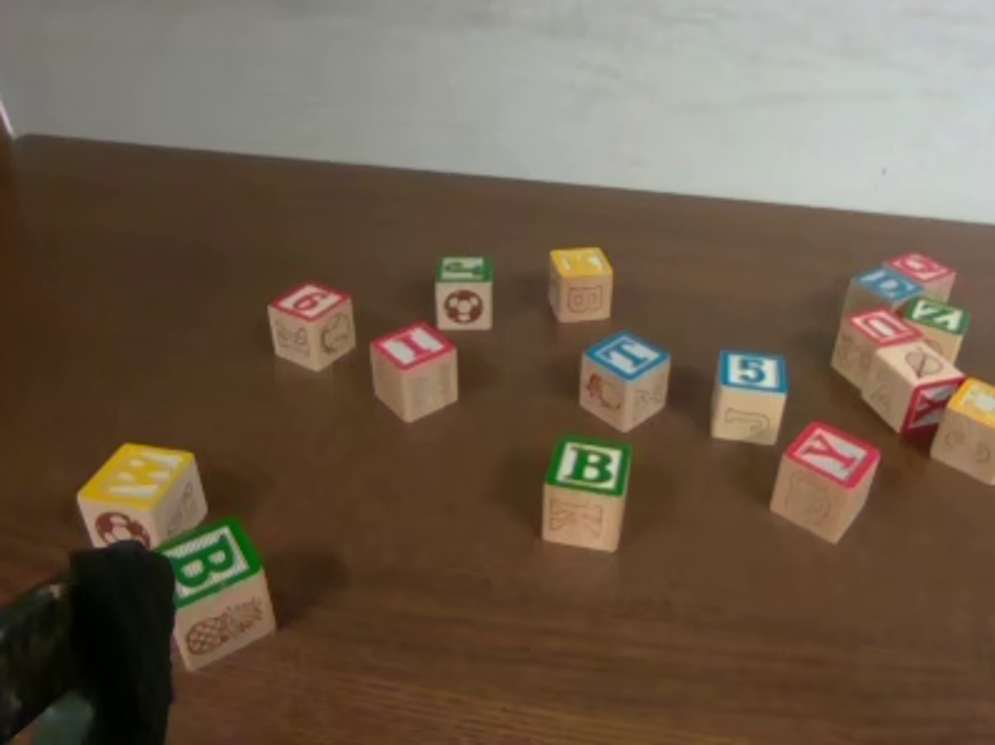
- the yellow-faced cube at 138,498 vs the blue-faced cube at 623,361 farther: The blue-faced cube
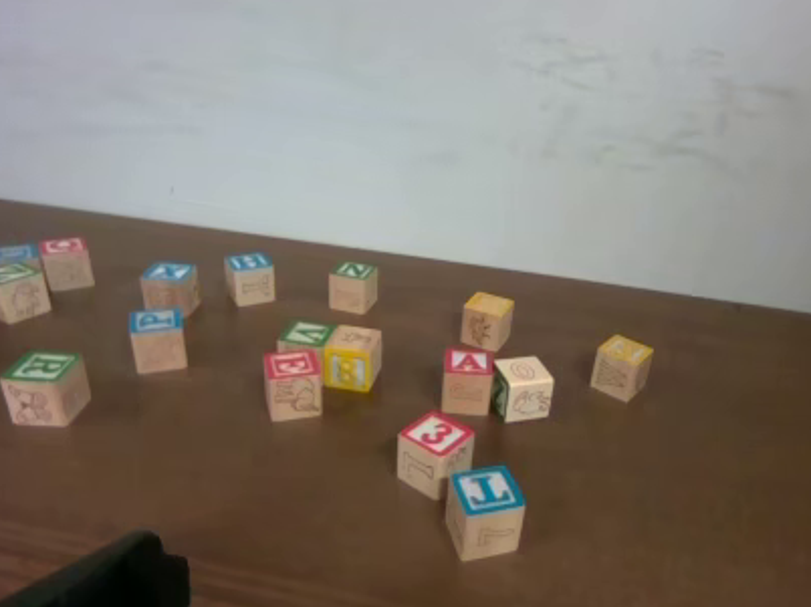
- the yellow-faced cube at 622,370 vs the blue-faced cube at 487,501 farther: The yellow-faced cube
